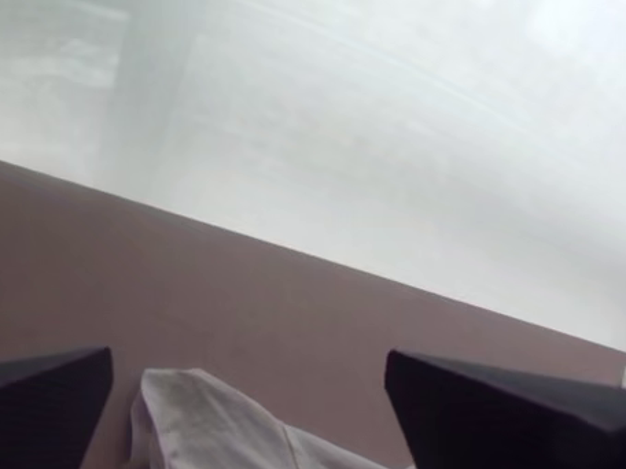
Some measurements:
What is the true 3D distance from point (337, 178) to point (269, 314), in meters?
0.252
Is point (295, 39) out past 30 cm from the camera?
Yes.
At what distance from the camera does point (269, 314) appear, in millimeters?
440
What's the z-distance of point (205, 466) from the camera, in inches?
11.2
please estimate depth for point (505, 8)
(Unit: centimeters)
49.8
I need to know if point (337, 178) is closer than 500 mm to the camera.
No.
